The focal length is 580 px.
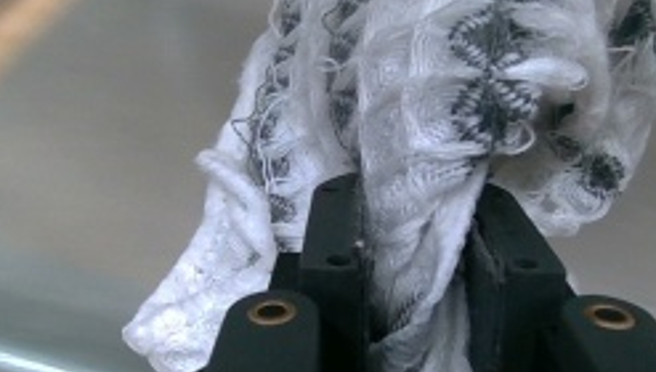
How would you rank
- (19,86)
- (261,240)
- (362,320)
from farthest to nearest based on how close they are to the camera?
(19,86) > (261,240) > (362,320)

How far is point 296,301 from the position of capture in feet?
0.232

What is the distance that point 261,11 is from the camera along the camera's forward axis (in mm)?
246

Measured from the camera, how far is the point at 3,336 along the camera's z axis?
150 mm

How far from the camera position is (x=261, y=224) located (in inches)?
3.98

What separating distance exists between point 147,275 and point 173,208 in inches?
0.93

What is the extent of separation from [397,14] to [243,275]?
0.166ft

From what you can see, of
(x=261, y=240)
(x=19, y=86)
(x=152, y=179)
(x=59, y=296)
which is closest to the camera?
(x=261, y=240)

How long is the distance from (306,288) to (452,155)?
1.06 inches

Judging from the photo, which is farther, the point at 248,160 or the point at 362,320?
the point at 248,160

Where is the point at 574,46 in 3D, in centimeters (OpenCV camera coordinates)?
(3.4, -1.9, 7.9)

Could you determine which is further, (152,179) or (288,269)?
(152,179)

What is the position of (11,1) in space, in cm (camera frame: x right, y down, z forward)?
(-12.7, -7.4, 24.2)

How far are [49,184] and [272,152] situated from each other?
0.360 feet

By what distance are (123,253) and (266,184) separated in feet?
0.271

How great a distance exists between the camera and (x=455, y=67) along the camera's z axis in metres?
0.079

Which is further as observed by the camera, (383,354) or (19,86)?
(19,86)

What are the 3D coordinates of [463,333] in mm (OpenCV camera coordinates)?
(19, 21, 81)

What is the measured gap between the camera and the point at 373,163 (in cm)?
8.5

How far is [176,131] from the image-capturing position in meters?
0.200

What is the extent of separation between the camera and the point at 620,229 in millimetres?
181

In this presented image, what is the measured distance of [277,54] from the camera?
0.368 ft

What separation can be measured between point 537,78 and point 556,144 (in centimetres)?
2.0
